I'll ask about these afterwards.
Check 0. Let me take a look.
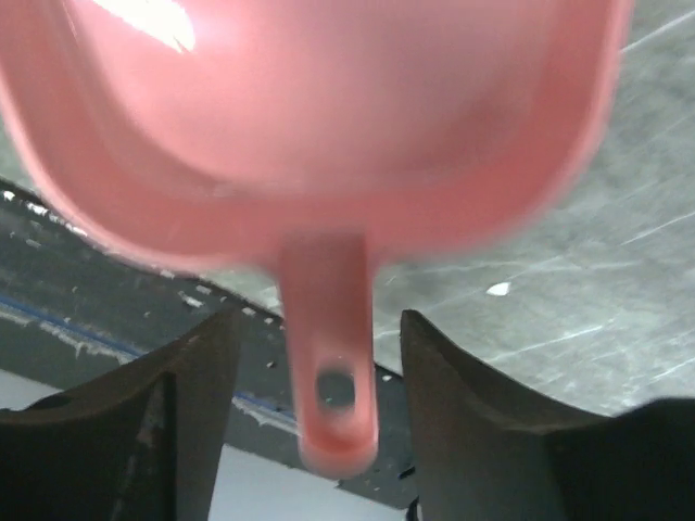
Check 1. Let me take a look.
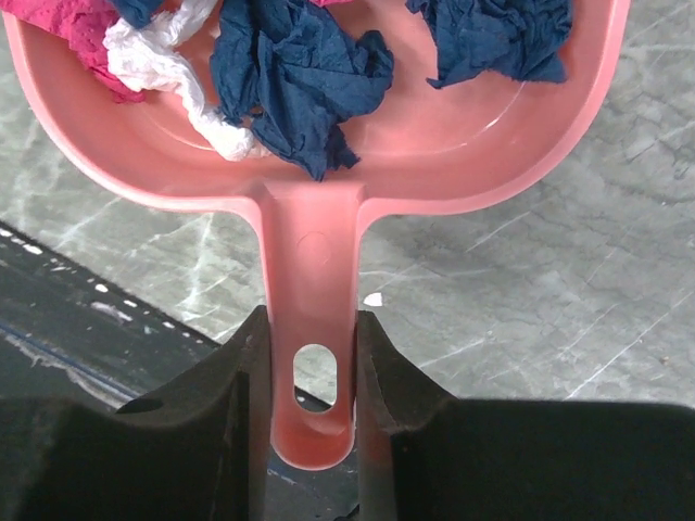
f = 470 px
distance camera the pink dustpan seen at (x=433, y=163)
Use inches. Somewhere near 5.3in.
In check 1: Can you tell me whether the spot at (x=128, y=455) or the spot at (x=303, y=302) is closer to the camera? It looks like the spot at (x=128, y=455) is nearer.
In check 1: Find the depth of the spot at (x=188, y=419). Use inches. Looks like 2.4in.
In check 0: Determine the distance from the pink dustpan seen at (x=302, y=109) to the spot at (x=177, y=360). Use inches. Just about 3.2in.
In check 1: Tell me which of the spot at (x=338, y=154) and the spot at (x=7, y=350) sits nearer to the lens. I'd say the spot at (x=338, y=154).
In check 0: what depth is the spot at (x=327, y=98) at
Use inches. Its depth is about 5.4in.
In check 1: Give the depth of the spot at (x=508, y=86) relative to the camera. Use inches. It's roughly 5.2in from the lens.
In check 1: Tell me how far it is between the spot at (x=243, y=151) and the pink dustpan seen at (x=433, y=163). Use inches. My estimate is 2.1in.
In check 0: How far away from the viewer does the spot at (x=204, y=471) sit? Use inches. Close to 4.4in.
